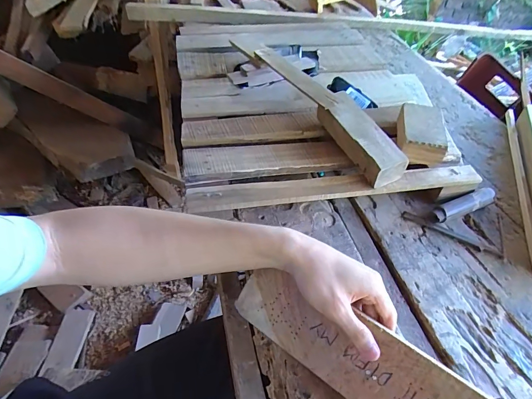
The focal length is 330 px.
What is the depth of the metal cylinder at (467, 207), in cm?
55.1
